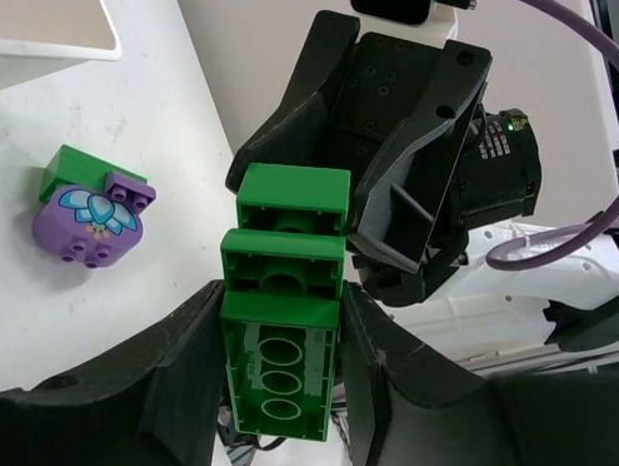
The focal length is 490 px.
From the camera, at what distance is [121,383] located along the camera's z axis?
0.073 metres

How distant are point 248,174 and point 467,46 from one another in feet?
0.411

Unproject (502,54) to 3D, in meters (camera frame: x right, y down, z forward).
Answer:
(0.282, -0.261, 0.714)

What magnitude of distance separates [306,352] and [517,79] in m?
0.706

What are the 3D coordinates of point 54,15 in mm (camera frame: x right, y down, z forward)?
(-155, -132, 296)

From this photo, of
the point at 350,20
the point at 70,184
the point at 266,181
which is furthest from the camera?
the point at 70,184

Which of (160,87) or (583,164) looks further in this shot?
(583,164)

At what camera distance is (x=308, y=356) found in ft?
0.474

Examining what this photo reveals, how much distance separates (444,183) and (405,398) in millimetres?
160

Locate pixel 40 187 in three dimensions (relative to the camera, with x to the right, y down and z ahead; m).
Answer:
(-0.185, -0.031, 0.334)

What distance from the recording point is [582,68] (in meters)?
0.711

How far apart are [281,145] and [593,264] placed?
1.109ft

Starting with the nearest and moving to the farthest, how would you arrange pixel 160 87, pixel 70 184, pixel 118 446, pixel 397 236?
pixel 118 446 → pixel 397 236 → pixel 70 184 → pixel 160 87

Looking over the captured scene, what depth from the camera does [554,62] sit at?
711 millimetres

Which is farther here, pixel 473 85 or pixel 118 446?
pixel 473 85

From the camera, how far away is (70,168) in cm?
32.3

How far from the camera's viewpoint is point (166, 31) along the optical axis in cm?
62.7

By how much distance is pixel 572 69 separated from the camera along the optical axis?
28.03 inches

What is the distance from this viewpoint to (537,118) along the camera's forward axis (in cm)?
73.8

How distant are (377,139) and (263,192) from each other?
99 millimetres

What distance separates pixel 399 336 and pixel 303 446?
64.6 centimetres

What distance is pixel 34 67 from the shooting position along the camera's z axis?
25.6 centimetres
